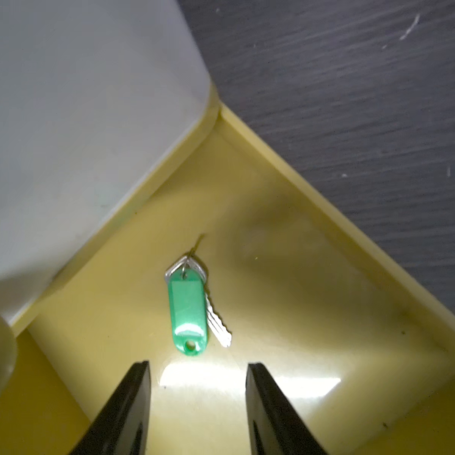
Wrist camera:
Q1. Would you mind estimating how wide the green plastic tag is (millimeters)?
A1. Approximately 21 millimeters

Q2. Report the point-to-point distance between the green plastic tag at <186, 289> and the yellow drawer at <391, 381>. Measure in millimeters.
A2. Approximately 110 millimeters

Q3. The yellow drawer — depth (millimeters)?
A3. Approximately 123 millimeters

